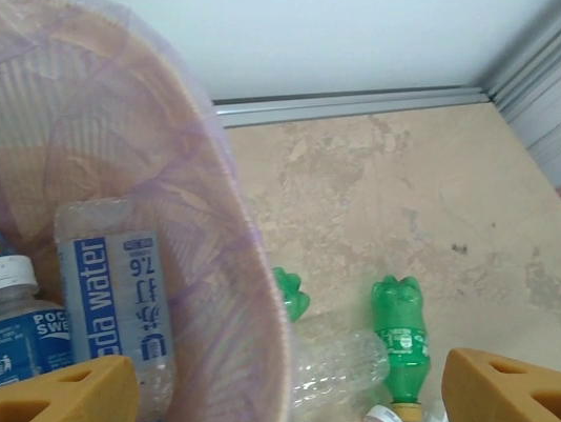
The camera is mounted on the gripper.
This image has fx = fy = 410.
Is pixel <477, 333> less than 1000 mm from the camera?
Yes
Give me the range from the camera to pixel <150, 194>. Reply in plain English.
The range from the camera to pixel <150, 194> is 224 mm.
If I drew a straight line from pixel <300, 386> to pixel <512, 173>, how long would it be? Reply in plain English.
The straight-line distance between pixel <300, 386> and pixel <512, 173> is 611 mm.
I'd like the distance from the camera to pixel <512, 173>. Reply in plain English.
Pixel <512, 173> is at a depth of 768 mm.
